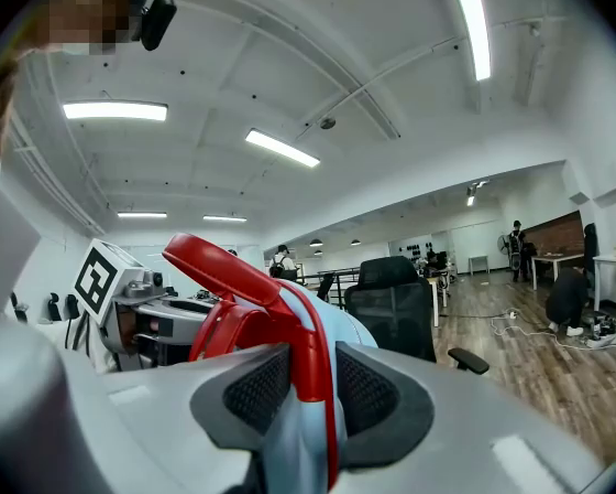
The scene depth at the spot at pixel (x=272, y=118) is 8.0 feet.
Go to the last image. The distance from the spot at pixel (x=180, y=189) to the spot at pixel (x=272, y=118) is 10.5 feet.
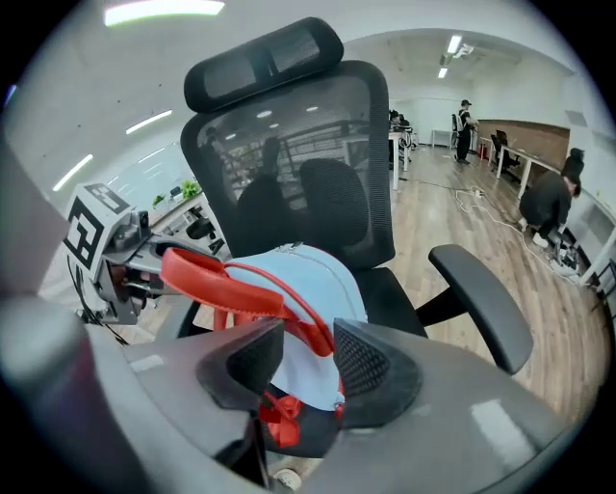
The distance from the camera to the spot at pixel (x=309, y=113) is 0.8 feet.
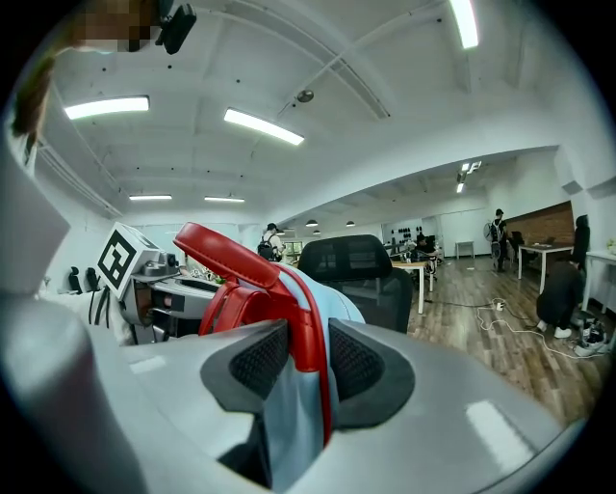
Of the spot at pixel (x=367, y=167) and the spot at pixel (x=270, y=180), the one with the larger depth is the spot at pixel (x=270, y=180).
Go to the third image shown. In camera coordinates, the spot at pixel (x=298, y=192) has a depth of 13.5 feet.
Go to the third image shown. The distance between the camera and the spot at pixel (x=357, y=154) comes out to 8.6 feet.
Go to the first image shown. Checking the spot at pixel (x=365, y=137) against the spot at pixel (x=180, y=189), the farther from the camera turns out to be the spot at pixel (x=180, y=189).
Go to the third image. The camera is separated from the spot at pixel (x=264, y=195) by 18.7 feet.
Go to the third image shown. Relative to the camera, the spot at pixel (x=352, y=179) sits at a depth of 9.1 feet.
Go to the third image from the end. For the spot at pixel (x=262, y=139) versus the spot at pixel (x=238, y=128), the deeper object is the spot at pixel (x=238, y=128).
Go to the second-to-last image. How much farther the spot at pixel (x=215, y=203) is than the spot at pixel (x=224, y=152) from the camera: 0.2 feet.
